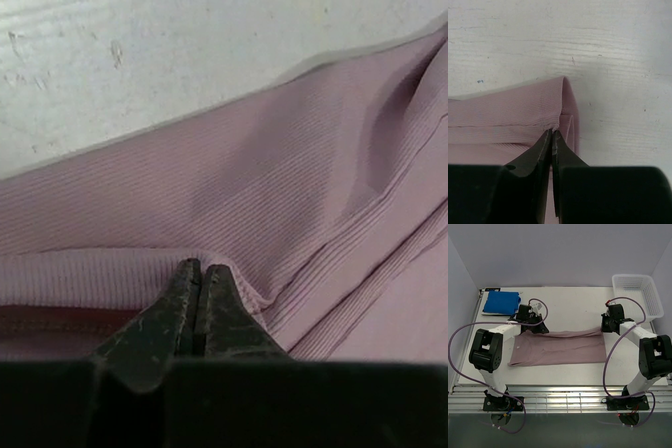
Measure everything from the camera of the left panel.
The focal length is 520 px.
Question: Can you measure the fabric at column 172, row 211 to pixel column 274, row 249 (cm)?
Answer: 4.7

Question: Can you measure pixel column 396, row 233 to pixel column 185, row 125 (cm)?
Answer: 14.4

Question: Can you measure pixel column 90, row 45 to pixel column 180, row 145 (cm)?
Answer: 4.6

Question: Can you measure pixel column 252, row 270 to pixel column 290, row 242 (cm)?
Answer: 2.0

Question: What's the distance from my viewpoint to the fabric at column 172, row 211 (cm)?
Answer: 19.2

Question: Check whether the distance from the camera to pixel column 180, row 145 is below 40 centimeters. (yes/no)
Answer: yes

